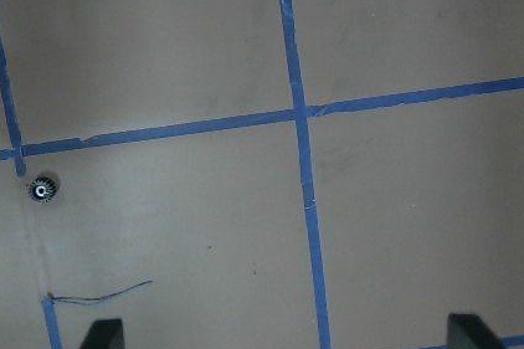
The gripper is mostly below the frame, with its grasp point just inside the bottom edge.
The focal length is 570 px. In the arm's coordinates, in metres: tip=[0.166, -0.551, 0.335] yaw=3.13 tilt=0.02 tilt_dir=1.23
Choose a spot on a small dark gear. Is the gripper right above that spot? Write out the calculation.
Small dark gear: pixel (42, 188)
Spot straight below the gripper: (257, 147)
Gap right in the image ≈ -0.187 m
Gap up in the image ≈ -0.031 m
Image right, in the arm's axes = (cos(yaw), sin(yaw)) = (cos(3.13), sin(3.13)) = (-1.000, 0.012)
Image up, in the arm's axes = (-sin(yaw), cos(yaw)) = (-0.012, -1.000)
Move = gap right × image right + gap up × image up = -0.187 × (-1.000, 0.012) + (-0.031) × (-0.012, -1.000) = (0.187, 0.029) m
Target = tip + move = (0.166, -0.551) + (0.187, 0.029) = (0.353, -0.522) m
Distance to move = √(0.187² + 0.029²) = 0.189 m
Lined up (within 0.02 m)? 0.189 ≥ 0.02, so no
